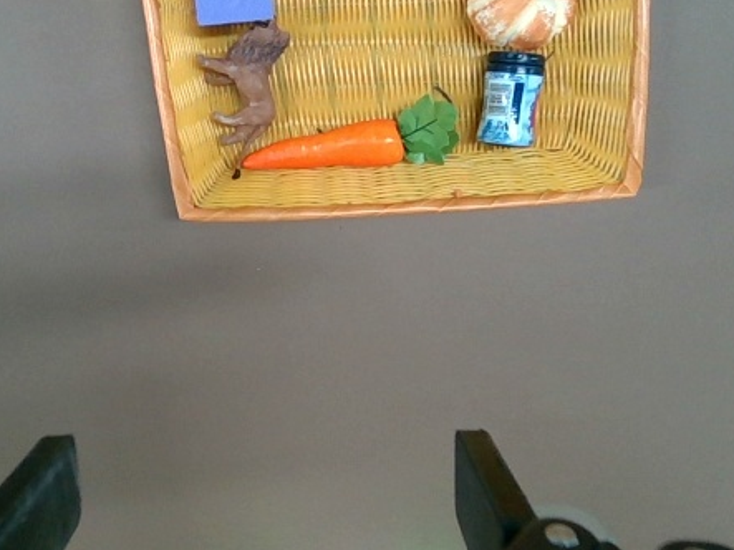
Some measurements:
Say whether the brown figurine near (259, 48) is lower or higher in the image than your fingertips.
higher
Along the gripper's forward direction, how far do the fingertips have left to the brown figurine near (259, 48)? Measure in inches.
15.7 in
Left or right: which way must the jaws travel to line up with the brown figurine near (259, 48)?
left
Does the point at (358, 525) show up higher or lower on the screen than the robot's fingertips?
lower
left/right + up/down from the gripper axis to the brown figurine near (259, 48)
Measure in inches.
1.2 in to the left and 5.9 in up
